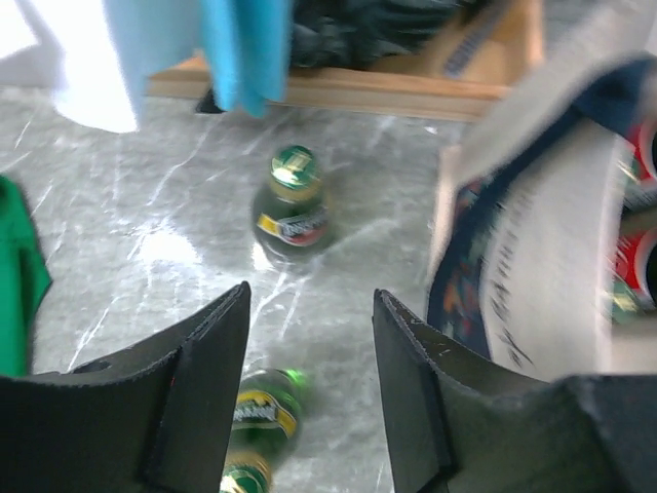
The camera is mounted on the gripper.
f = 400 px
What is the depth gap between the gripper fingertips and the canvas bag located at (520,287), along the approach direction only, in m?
0.034 metres in the pointing direction.

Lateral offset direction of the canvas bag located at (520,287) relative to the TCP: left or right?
Right, that's it.

